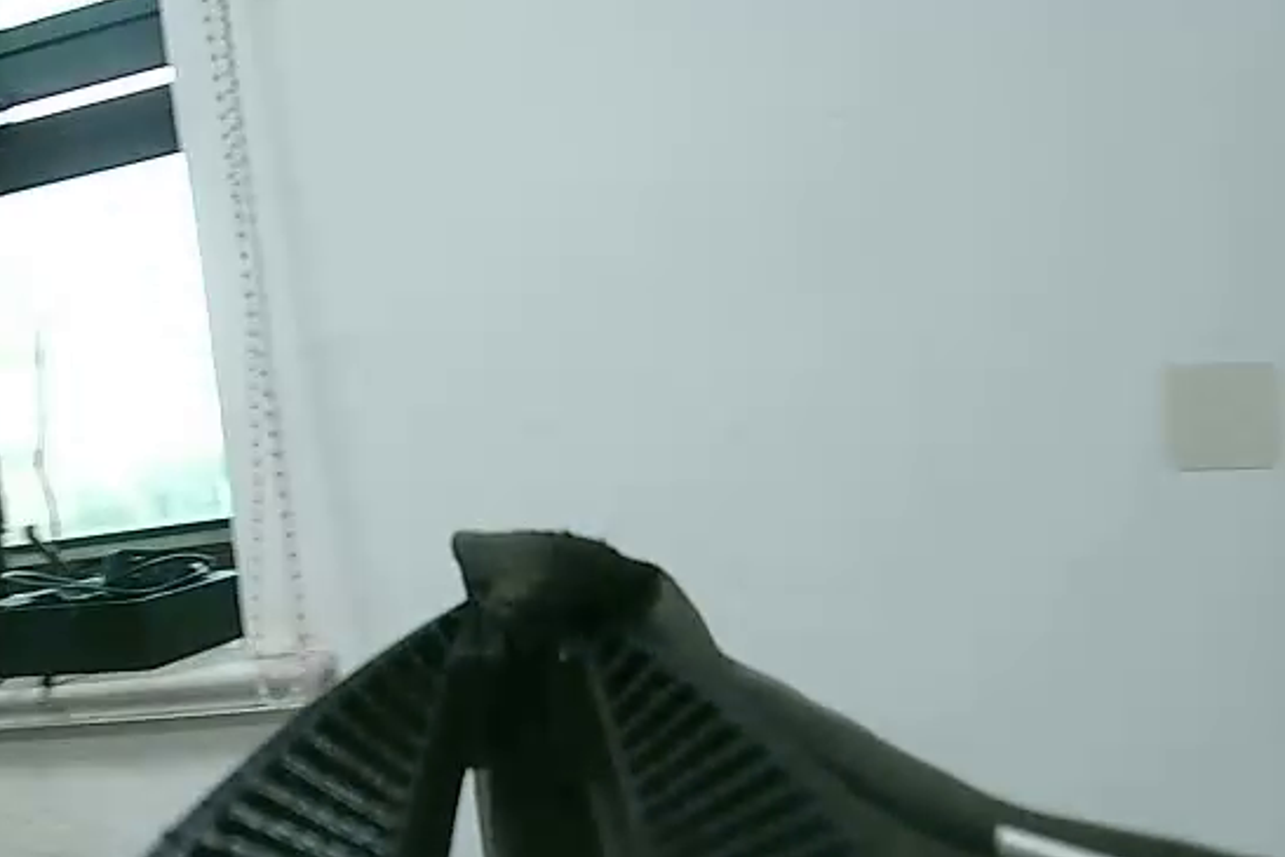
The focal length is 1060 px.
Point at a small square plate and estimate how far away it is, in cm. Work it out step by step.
Position in the image: (1220, 419)
Endpoints: (1222, 362), (1222, 470)
Apparent size = 470 - 362 = 108 px
Real size ≈ 6.1 cm
Distance from the camera = focal length · real size / apparent size = 1060 · 6.1 / 108 = 59.9 cm
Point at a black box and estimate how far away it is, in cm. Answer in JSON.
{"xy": [102, 628], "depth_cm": 75.1}
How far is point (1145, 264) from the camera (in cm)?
60.9
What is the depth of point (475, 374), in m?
0.686
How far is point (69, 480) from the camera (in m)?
1.059
